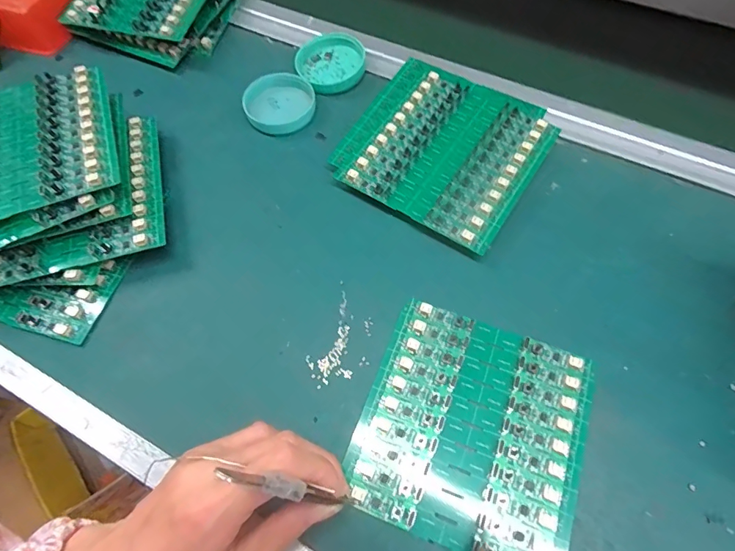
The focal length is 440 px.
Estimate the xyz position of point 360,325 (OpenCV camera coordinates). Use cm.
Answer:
(-0.5, 3.6, 31.0)

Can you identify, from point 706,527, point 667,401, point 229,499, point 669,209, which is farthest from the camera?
point 669,209

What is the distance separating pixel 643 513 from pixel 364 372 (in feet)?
0.61

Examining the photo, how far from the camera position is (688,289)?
322 millimetres

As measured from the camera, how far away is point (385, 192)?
0.34 m

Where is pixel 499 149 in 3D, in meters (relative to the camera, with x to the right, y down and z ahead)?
(0.108, -0.104, 0.356)

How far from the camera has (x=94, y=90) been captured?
35.6 centimetres

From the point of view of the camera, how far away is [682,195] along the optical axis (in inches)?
14.10

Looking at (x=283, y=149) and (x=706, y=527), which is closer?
(x=706, y=527)

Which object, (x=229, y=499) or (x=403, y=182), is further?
(x=403, y=182)

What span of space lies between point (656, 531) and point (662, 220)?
0.23m

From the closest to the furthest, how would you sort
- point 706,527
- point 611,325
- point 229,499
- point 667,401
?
point 229,499, point 706,527, point 667,401, point 611,325

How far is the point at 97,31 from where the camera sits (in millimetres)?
445

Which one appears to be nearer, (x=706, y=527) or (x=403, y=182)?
(x=706, y=527)

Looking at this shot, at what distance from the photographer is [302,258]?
33.8 centimetres

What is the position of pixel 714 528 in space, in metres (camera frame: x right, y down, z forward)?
(0.198, 0.145, 0.249)

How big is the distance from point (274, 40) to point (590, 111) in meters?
0.32

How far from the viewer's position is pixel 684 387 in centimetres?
28.8

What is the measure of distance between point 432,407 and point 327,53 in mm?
350

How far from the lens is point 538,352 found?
29.6 centimetres

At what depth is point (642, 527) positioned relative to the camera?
0.829 feet

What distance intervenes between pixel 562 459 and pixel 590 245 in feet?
0.55

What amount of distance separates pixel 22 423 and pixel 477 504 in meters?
0.98
